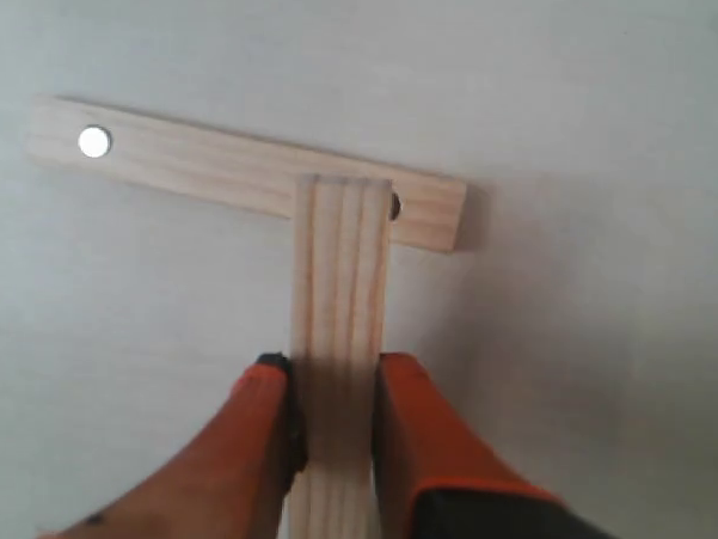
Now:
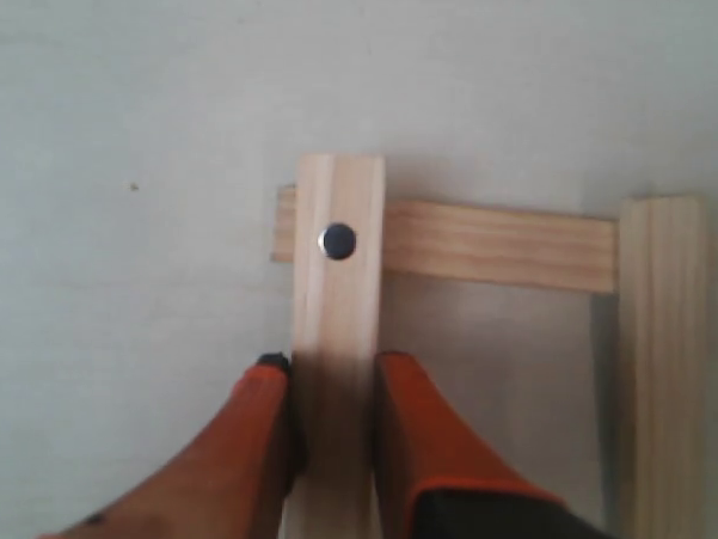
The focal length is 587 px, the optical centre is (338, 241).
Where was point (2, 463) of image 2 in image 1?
out of view
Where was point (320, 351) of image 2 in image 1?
moved
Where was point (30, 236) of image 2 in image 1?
out of view
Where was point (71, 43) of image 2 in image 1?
out of view
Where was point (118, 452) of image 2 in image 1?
out of view
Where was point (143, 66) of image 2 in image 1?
out of view
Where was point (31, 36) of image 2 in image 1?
out of view
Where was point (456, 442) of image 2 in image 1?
on the gripper
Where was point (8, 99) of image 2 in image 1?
out of view
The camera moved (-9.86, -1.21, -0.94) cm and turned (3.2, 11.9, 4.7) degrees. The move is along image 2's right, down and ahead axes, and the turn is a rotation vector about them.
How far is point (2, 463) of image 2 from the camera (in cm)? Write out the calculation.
In image 1: out of view, so can't triangulate
Depth by eye ~ 13.9 cm
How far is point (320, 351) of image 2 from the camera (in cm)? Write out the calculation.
In image 1: it moved, so can't triangulate
Depth by eye ~ 11.0 cm
